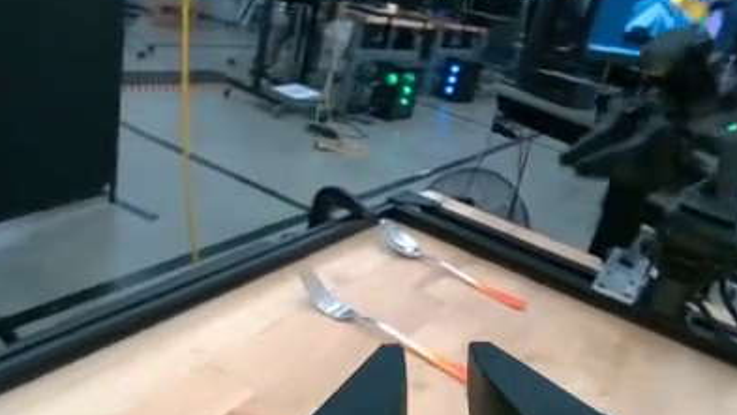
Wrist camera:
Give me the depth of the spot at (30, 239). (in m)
The camera is 2.457 meters from the spot at (30, 239).
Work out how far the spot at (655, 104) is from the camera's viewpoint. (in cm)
53.1 centimeters.
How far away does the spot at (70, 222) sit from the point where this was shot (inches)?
Somewhere near 105.1 inches.
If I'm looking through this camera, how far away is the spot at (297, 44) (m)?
Approximately 5.470 meters.
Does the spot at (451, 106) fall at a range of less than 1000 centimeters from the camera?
yes
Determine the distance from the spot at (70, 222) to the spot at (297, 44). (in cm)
Roughly 324.6 centimeters.
